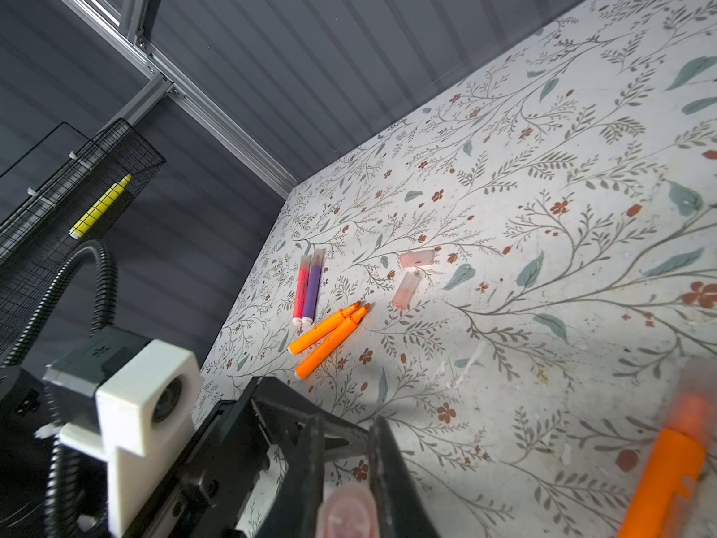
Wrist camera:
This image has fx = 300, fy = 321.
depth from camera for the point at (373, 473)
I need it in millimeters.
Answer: 69 millimeters.
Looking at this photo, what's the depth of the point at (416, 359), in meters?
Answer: 0.274 meters.
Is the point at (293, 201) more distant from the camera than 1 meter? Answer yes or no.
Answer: No.
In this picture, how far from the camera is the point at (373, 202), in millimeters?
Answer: 479 millimeters.
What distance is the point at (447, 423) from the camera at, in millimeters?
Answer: 227 millimeters.
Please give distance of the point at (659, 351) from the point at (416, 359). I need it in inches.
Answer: 6.2 inches.
